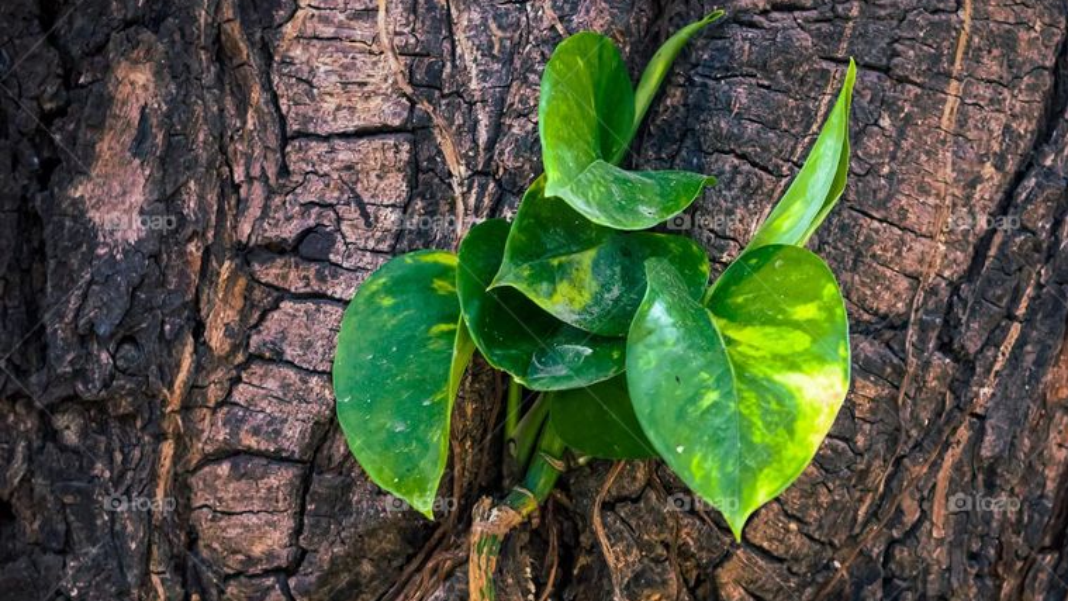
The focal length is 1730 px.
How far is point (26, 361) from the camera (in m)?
0.56
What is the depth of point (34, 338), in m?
0.56
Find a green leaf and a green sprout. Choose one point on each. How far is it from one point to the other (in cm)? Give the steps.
Green leaf: at (742, 373), depth ≈ 46.0 cm
Green sprout: at (601, 349), depth ≈ 49.3 cm
Gap in the image plane ≈ 3.8 cm
Depth gap = 49.3 − 46.0 = 3.3 cm
Straight-line distance = √(gap in the image plane² + depth gap²) = √(3.8² + 3.3²) = 5.0 cm
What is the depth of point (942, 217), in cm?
55.6
